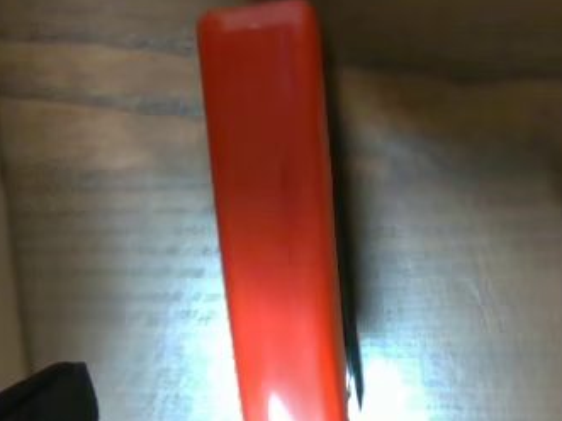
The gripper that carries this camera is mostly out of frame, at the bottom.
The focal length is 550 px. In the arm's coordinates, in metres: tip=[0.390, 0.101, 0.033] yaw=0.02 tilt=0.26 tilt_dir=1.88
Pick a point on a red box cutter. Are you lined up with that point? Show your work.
Red box cutter: pixel (262, 68)
Where the gripper would land: (343, 363)
Error right in the picture ≈ -0.015 m
Error up in the picture ≈ 0.057 m
Picture right, in the arm's axes = (cos(yaw), sin(yaw)) = (cos(0.02), sin(0.02)) = (1.000, 0.020)
Picture up, in the arm's axes = (-sin(yaw), cos(yaw)) = (-0.020, 1.000)
Move = error right × picture right + error up × picture up = -0.015 × (1.000, 0.020) + 0.057 × (-0.020, 1.000) = (-0.016, 0.057) m
New position = tip + move = (0.390, 0.101) + (-0.016, 0.057) = (0.374, 0.158) m
Length of the move = √((-0.016)² + 0.057²) = 0.059 m
Lined up (within 0.02 m)? 0.059 ≥ 0.02, so no
